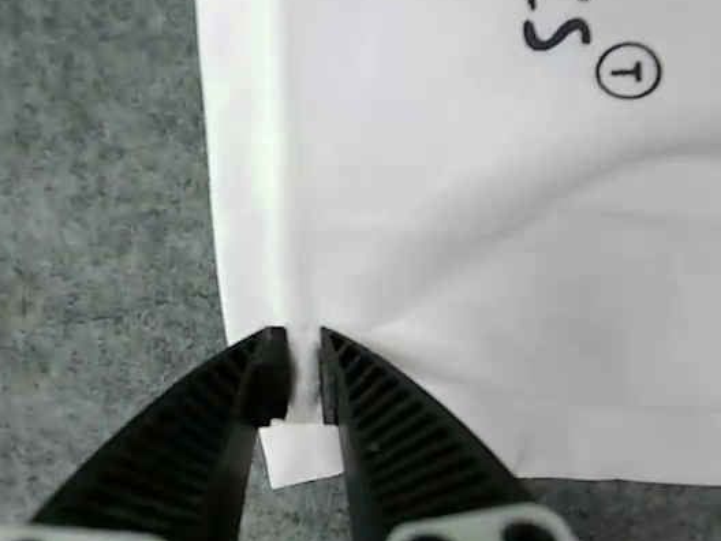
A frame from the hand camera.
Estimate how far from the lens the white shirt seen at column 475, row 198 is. About 0.133 m.
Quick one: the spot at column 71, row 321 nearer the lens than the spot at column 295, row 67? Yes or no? No.
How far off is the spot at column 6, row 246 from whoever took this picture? 0.145 m, roughly.
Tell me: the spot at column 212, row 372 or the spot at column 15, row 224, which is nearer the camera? Going with the spot at column 212, row 372.
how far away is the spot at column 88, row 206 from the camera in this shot 0.142 m or so.
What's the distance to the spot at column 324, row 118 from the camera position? 0.131 m, roughly.
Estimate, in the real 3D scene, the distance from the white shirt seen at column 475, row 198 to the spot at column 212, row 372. Close to 0.065 m.
